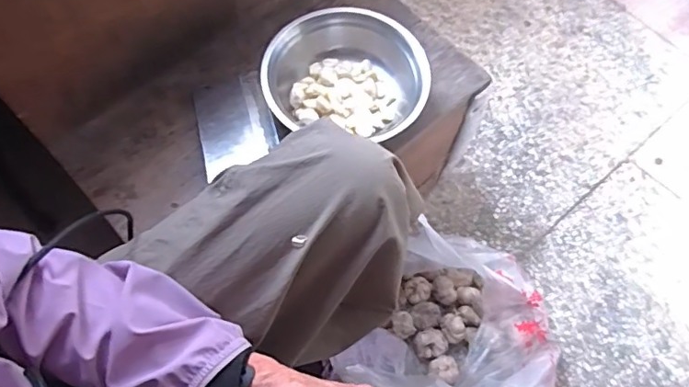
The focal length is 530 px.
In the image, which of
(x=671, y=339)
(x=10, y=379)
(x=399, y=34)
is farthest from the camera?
(x=671, y=339)

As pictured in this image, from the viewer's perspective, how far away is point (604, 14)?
45.46 inches

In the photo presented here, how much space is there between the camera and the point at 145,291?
1.316 feet

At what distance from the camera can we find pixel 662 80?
1086 mm

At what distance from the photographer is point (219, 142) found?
67.6cm

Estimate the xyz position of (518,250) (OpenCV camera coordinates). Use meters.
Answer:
(0.301, 0.099, 0.911)

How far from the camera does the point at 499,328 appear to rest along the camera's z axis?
2.520 ft

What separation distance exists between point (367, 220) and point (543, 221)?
59.9cm

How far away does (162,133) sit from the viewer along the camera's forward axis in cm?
68.8

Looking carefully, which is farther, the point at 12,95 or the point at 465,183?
the point at 465,183

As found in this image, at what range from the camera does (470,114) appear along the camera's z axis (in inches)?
30.45

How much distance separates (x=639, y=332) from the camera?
84.8cm

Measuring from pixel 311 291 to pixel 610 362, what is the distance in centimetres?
61.5

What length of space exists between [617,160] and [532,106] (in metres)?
0.189

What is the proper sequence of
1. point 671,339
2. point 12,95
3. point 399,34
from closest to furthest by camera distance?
point 12,95 → point 399,34 → point 671,339

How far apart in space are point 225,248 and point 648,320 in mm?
755

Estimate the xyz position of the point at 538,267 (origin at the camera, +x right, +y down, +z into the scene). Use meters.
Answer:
(0.330, 0.127, 0.894)

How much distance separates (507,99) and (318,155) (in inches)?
28.49

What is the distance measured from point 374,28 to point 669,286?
2.161 feet

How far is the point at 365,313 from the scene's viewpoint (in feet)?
1.730

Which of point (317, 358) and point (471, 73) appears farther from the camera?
point (471, 73)

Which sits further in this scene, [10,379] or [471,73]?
[471,73]

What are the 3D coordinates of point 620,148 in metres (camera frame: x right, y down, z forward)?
(0.525, -0.085, 1.009)
